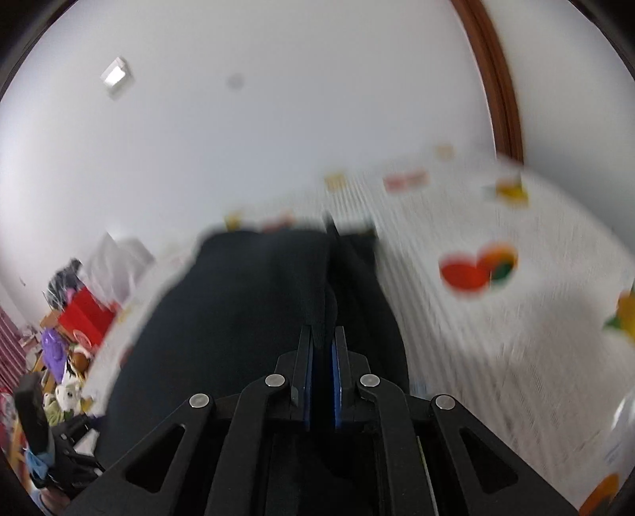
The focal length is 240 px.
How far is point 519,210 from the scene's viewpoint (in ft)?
0.742

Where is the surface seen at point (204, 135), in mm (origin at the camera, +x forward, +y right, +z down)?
(431, -258, -296)

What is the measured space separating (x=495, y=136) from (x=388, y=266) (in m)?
0.489

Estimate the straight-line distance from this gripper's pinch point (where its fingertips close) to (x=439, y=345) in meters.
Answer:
0.091

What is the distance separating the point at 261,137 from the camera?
1.459 ft

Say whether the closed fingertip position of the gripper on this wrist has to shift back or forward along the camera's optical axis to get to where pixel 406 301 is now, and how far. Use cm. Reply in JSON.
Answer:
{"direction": "forward", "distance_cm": 7.3}

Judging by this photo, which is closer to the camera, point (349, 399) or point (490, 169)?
point (349, 399)

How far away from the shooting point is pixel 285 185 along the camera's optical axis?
1.680 feet

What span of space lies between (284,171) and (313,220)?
18.2cm

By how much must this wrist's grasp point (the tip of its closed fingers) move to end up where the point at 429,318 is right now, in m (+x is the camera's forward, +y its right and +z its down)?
(0.051, 0.084, 0.001)

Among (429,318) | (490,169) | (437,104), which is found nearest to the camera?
(429,318)

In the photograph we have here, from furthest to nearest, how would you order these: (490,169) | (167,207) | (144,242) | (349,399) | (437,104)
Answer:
1. (144,242)
2. (167,207)
3. (437,104)
4. (490,169)
5. (349,399)

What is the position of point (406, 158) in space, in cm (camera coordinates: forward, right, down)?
(46.9, 18.1, -24.4)

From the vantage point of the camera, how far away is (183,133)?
0.420 m

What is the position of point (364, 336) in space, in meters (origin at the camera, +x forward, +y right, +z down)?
(0.155, 0.027, 0.043)

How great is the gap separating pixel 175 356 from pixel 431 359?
0.204 m

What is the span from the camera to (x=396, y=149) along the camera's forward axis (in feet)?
1.502

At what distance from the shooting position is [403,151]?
1.509ft

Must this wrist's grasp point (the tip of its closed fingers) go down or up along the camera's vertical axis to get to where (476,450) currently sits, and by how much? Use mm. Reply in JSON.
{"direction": "down", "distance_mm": 17}

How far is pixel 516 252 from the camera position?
0.612ft

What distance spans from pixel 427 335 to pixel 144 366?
0.832 ft

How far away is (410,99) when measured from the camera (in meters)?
0.388

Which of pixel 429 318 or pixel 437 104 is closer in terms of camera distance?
pixel 429 318

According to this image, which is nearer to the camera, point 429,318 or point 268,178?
point 429,318

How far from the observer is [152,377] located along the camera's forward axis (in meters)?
0.163

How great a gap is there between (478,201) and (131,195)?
0.777 meters

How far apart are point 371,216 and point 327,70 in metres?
0.323
